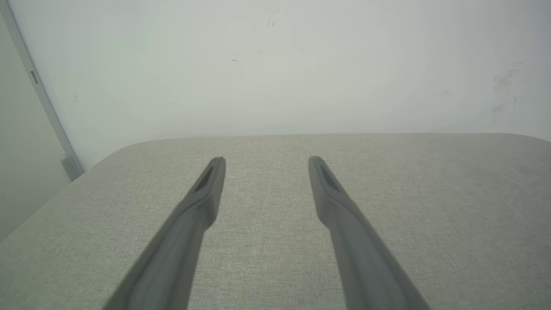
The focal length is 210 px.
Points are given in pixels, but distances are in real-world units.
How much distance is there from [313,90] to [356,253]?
2.019ft

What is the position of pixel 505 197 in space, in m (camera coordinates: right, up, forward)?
(0.333, -0.073, 0.289)

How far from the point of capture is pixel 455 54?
59.1 centimetres

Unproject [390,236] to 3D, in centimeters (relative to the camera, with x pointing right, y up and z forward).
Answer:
(13.4, -10.4, 24.3)

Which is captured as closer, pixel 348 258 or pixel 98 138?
pixel 348 258

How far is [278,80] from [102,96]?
0.545m

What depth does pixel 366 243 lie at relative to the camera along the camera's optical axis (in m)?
0.062

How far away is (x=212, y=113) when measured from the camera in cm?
66.6

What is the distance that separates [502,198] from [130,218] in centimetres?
52.1

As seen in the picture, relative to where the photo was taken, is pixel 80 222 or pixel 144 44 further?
pixel 144 44

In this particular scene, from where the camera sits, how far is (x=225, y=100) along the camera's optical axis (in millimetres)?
645

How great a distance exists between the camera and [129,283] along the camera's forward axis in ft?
0.175

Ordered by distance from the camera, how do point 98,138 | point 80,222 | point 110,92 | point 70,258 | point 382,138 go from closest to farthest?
point 70,258, point 80,222, point 382,138, point 110,92, point 98,138

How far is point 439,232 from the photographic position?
0.245m

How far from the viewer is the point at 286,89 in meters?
0.632

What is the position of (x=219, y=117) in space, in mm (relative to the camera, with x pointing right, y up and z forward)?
(-180, 96, 671)

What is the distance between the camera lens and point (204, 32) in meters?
0.556

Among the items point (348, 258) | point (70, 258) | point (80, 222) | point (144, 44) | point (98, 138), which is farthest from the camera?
point (98, 138)

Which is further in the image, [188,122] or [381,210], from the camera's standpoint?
[188,122]

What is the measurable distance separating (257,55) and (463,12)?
0.571 m

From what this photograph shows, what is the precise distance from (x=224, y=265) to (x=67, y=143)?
2.778ft

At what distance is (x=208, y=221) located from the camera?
0.084m

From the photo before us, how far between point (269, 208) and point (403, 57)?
0.593m
